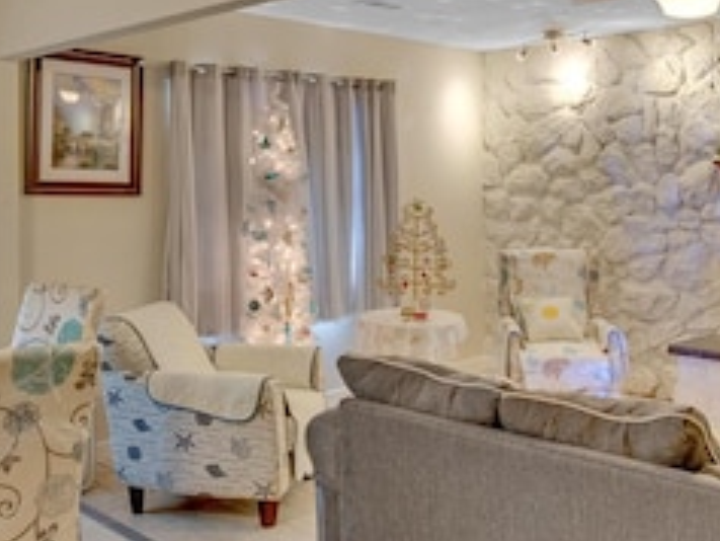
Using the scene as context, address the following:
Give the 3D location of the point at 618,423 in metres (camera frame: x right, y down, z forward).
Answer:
(0.67, 0.39, 2.38)

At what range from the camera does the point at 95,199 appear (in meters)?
4.44

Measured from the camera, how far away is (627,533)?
7.52ft

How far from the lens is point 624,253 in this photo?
5821 mm

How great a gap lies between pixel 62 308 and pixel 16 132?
1138 mm

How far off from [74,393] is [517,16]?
3.83 meters

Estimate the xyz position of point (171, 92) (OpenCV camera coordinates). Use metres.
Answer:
(-1.03, -0.98, 4.59)

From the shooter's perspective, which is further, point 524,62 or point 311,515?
point 524,62

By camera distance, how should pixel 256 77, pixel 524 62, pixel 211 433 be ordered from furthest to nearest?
pixel 524 62
pixel 256 77
pixel 211 433

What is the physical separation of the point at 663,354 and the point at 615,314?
380 mm

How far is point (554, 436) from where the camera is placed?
247 centimetres

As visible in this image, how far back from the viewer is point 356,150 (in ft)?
18.3

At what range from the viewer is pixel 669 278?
5.66 meters

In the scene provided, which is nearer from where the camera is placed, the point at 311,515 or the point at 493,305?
the point at 311,515

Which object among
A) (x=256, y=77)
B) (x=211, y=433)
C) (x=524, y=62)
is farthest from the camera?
(x=524, y=62)

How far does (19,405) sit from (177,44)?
9.76 ft

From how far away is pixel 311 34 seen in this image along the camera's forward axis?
5310 millimetres

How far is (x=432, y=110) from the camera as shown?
6.18m

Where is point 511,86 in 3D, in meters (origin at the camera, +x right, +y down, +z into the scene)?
(1.11, -1.37, 6.33)

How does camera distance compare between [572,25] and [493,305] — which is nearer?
[572,25]

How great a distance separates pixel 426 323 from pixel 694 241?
72.8 inches

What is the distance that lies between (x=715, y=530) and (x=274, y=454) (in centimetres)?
190

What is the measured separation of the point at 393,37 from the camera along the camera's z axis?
227 inches
